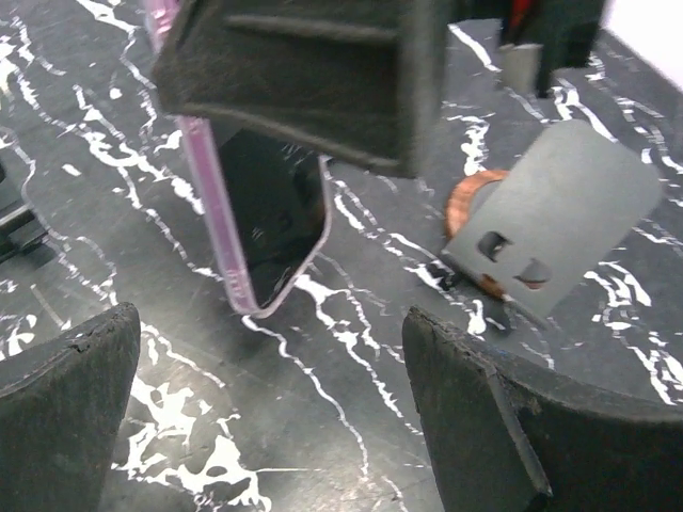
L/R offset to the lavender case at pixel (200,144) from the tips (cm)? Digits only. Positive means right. -2
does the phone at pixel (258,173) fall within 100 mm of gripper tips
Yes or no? Yes.
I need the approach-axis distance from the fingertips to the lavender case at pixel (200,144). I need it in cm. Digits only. 3
